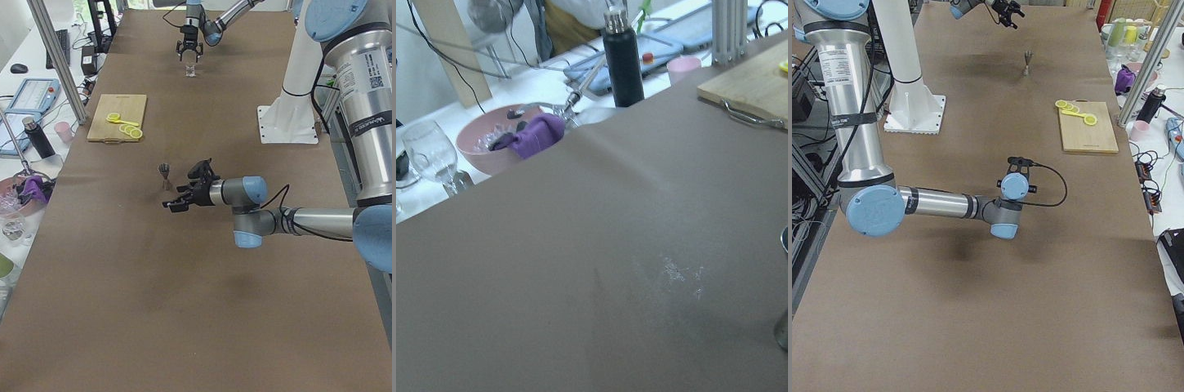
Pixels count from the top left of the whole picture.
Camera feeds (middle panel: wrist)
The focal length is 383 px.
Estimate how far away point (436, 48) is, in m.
1.060
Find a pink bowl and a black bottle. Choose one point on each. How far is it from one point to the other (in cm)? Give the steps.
Pink bowl: pixel (497, 161), depth: about 73.8 cm
Black bottle: pixel (622, 59), depth: about 80.7 cm
Offset in the image plane: about 33.2 cm
Depth offset = 80.7 - 73.8 = 6.9 cm
Distance = sqrt(offset in the image plane^2 + depth offset^2) = sqrt(33.2^2 + 6.9^2) = 33.9 cm
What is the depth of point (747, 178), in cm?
49.6
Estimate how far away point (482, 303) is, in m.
0.441
